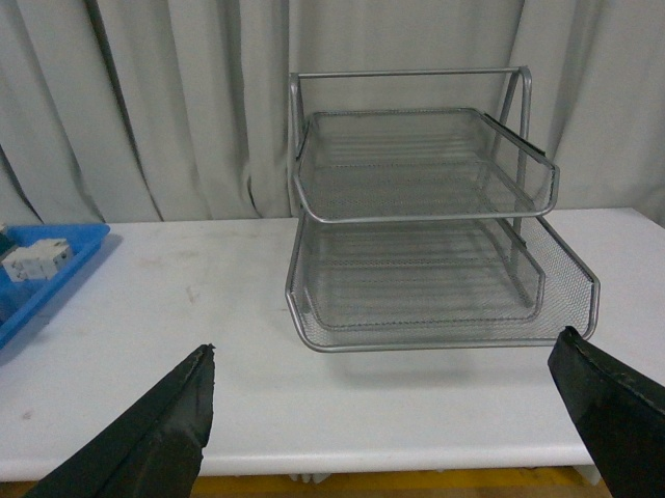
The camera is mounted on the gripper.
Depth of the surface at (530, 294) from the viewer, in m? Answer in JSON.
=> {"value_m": 0.46}
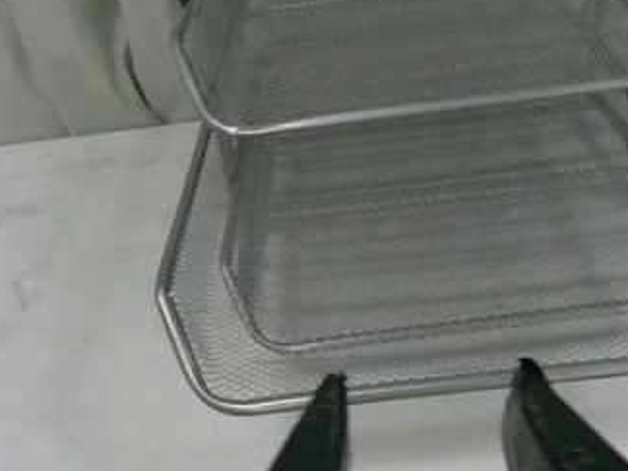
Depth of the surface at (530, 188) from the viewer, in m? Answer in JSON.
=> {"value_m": 0.56}
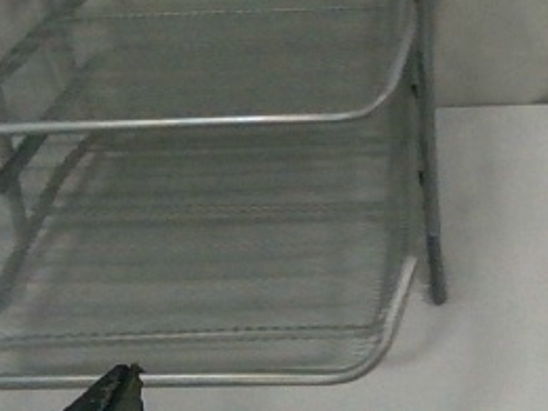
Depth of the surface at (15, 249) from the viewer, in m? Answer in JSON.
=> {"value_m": 0.57}
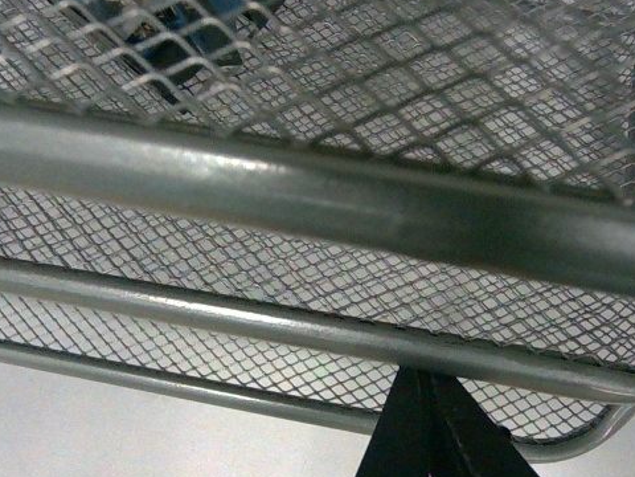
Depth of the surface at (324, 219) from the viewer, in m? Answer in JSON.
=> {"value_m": 0.07}
